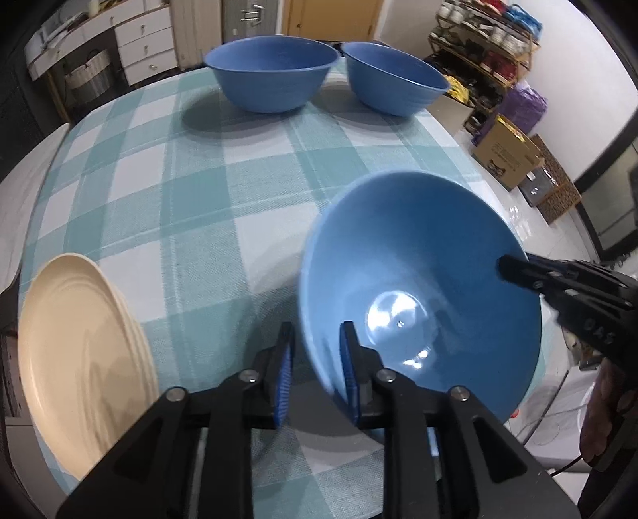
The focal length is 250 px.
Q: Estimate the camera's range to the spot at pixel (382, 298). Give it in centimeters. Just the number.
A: 17.8
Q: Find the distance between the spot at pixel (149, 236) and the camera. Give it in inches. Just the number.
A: 7.5
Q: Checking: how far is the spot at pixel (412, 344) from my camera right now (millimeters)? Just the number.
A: 170
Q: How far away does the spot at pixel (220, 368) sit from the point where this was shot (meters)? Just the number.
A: 0.160
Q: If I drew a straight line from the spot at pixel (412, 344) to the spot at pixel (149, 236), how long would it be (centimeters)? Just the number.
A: 24.8
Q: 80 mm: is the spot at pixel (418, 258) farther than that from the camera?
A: yes
